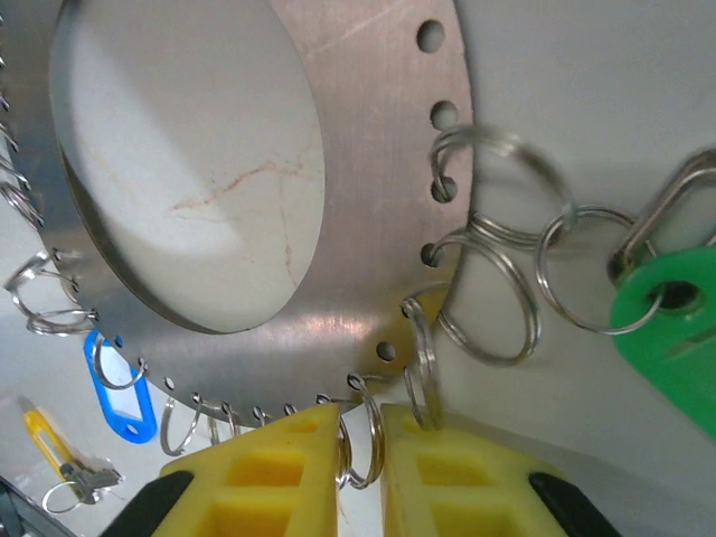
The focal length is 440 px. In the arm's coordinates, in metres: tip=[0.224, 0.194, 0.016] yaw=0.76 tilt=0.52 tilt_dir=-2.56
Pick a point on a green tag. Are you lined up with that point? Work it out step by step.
Green tag: at (672, 349)
Going straight down, the gripper lands at: (368, 417)
Error right in the picture ≈ 0.049 m
Error up in the picture ≈ 0.032 m
Picture right, in the arm's axes = (cos(yaw), sin(yaw)) = (cos(0.76), sin(0.76)) = (0.725, 0.689)
Picture up, in the arm's axes = (-sin(yaw), cos(yaw)) = (-0.689, 0.725)
Move = error right · picture right + error up · picture up = 0.049 · (0.725, 0.689) + 0.032 · (-0.689, 0.725) = (0.013, 0.057) m
Goal = tip + move = (0.224, 0.194) + (0.013, 0.057) = (0.237, 0.251) m
Length of the move = √(0.013² + 0.057²) = 0.058 m
Lined up (within 0.02 m)? 0.058 ≥ 0.02, so no
